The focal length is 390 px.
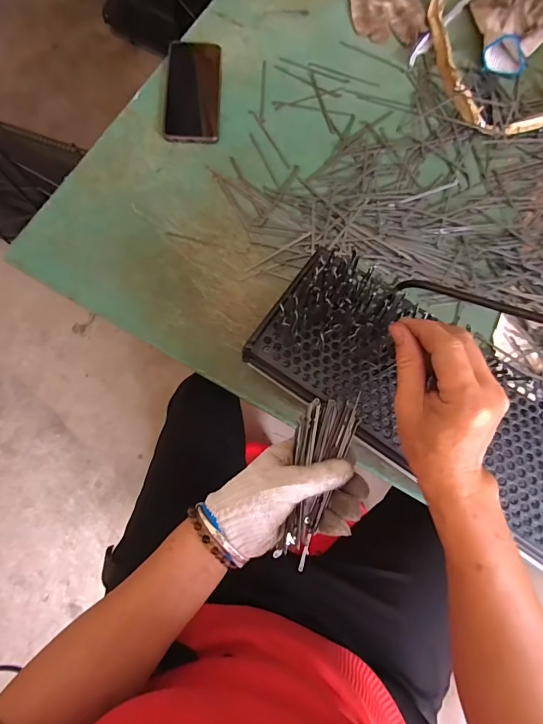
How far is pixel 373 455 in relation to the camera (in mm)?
446

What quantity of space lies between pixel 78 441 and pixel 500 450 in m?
1.008

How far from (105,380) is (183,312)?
0.713m

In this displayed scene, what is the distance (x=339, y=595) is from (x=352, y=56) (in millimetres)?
754

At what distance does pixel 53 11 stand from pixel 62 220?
1591 millimetres

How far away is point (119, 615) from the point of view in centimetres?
29.6

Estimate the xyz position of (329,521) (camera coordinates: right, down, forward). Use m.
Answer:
(0.049, 0.136, 0.328)

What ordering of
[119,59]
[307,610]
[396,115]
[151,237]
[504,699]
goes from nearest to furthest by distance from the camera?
[504,699] < [307,610] < [151,237] < [396,115] < [119,59]

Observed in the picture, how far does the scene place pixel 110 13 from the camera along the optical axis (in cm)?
126.5

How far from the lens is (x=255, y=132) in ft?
1.796

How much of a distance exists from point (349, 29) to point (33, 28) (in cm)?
145.7

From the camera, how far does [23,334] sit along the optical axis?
3.540 feet

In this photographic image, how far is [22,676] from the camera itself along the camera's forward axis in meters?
0.290

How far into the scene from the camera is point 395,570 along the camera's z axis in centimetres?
46.0

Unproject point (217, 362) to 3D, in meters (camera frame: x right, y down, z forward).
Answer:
(-0.066, 0.000, 0.466)

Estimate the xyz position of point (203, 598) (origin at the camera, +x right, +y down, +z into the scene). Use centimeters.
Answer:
(-5.7, 19.7, 32.0)

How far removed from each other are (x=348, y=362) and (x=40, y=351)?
100.3 cm

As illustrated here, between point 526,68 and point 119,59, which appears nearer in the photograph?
point 526,68

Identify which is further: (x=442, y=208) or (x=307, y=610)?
(x=442, y=208)

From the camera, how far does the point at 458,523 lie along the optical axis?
0.266 m

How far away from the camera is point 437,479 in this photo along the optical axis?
0.265 m

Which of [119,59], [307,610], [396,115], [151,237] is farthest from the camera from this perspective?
[119,59]

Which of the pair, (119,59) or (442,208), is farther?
(119,59)
